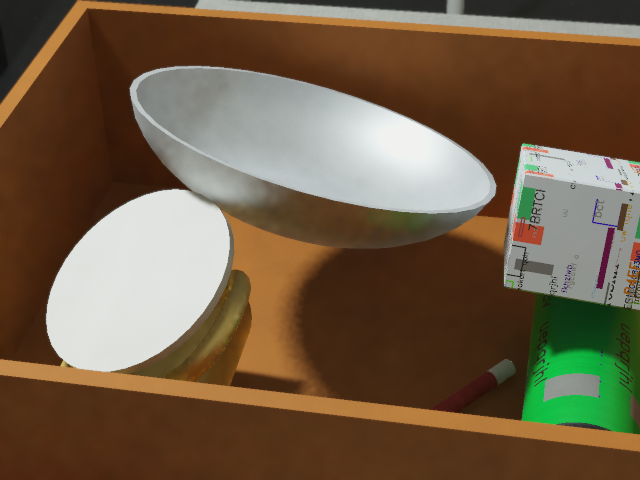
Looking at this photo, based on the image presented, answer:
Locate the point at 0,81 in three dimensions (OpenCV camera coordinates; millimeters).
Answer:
(-554, -275, 2322)

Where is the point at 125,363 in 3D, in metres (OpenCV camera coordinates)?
(-0.080, 0.051, 0.554)

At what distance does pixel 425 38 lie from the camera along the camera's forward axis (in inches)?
28.05

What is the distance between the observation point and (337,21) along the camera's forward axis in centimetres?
72.2

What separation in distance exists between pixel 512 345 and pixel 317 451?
0.707 feet

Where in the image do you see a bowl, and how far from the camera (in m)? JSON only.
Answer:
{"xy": [307, 157], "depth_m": 0.703}

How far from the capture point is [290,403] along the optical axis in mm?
486

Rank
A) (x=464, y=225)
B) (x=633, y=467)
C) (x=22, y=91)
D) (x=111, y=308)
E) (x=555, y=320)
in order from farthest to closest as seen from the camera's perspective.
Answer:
(x=464, y=225), (x=22, y=91), (x=555, y=320), (x=111, y=308), (x=633, y=467)

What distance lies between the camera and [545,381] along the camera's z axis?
594mm

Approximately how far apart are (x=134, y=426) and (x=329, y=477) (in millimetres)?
76

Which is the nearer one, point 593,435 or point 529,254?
point 593,435

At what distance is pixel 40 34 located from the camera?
8.058ft

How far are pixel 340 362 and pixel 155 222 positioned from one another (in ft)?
0.45

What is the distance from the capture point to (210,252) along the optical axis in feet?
1.86

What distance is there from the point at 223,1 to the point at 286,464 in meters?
0.57

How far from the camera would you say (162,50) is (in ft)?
2.46

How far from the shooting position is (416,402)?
2.140 feet
